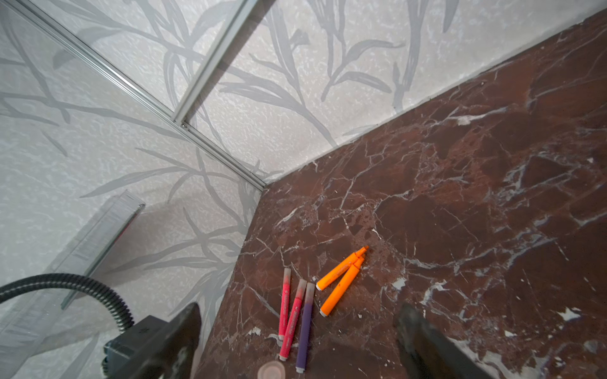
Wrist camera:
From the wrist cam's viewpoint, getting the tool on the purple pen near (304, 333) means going down.
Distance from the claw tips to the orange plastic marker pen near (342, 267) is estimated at 31.7 centimetres.
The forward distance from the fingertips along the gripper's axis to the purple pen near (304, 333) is 16.8 centimetres.
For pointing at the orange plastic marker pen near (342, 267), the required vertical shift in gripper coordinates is down.
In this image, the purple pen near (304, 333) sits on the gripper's right.
